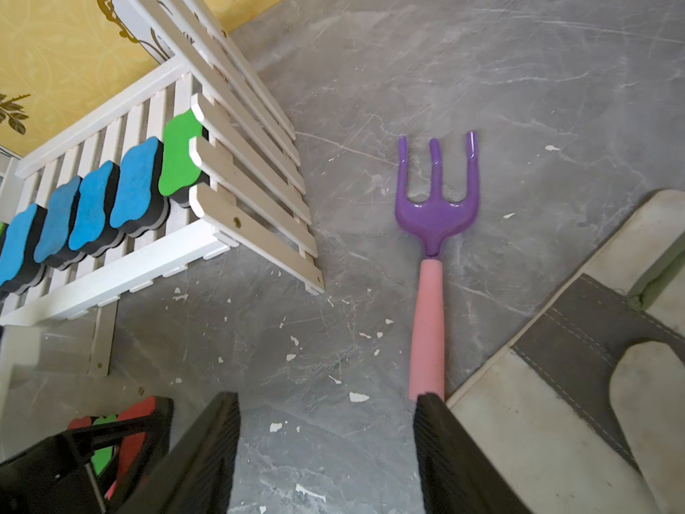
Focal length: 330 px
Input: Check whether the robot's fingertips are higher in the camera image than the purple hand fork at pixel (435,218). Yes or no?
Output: no
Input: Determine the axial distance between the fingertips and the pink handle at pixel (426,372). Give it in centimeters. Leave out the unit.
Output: 10.5
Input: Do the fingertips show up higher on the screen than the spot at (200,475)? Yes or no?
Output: yes
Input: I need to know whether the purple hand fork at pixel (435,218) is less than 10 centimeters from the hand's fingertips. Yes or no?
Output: no
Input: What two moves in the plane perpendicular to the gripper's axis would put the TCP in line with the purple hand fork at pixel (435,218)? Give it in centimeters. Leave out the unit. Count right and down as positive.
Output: 9.9, 3.9
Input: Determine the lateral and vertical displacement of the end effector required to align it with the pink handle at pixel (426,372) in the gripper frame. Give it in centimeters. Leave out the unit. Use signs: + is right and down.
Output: 7.4, 10.7
